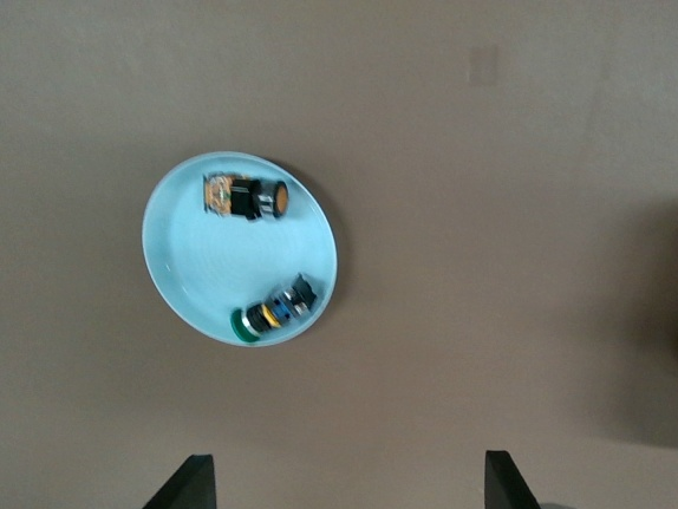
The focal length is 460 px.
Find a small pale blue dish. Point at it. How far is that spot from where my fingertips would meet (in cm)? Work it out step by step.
Where the fingertips would meet: at (352, 461), depth ≈ 16.4 cm
Small pale blue dish: at (214, 265), depth ≈ 44.6 cm
Ahead = object depth - fingertip depth = 44.6 - 16.4 = 28.2 cm
Right of the fingertips ≈ -15.3 cm
Down from the fingertips ≈ -8.5 cm
Distance = √(ahead² + right² + down²) = √(28.2² + (-15.3)² + (-8.5)²) = 33.2 cm
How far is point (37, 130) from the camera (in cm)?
41.7
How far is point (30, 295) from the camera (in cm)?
47.9
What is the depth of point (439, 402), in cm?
47.9
